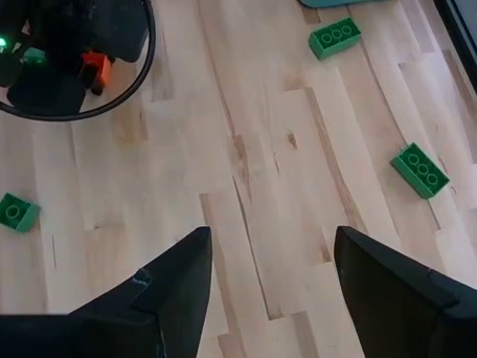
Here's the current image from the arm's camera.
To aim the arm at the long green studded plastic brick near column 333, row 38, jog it 0.099 m to the right and 0.080 m up.
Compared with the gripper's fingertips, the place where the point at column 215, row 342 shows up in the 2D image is lower.
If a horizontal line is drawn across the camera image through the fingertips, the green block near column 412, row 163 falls above it.
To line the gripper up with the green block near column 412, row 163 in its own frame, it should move 0.186 m to the right and 0.064 m down.
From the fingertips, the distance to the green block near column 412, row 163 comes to 0.358 m.
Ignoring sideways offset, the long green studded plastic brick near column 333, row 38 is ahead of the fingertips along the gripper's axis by 0.395 m.
